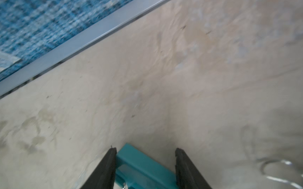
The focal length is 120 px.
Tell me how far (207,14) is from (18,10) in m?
0.184

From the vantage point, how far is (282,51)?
0.095 meters

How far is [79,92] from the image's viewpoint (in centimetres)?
12.6

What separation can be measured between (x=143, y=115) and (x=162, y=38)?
0.071 meters

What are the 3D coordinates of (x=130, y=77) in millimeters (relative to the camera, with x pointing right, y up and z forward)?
(-21, 16, 116)

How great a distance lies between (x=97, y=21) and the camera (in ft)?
0.497

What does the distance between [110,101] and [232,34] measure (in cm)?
12.3

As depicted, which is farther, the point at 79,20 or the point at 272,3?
the point at 79,20

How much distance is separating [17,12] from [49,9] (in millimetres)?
29

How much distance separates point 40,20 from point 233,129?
0.218 metres

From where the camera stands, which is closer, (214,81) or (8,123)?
(214,81)

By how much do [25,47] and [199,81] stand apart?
0.217 metres

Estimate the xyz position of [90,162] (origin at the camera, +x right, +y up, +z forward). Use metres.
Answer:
(-0.060, -0.063, 0.118)

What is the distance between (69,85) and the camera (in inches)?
5.10

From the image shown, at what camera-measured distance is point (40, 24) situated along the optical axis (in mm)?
130

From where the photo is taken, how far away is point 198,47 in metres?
0.106

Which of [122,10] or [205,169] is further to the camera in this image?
[122,10]

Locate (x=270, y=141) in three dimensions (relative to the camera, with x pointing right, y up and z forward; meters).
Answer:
(0.087, -0.032, 0.092)

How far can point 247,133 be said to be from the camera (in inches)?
3.75

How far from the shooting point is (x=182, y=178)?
8.5 cm

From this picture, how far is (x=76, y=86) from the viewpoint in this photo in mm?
128
